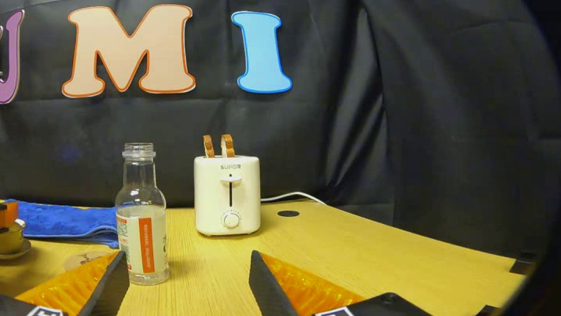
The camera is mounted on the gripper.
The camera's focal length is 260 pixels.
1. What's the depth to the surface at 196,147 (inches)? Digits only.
26.5
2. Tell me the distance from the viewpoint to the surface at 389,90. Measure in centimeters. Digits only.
88.0
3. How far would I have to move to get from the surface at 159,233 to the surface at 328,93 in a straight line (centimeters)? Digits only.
73.8
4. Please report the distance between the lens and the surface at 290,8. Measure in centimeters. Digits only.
77.6
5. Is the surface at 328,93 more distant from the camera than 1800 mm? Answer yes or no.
No.
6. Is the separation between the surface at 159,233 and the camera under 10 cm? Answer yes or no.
No.
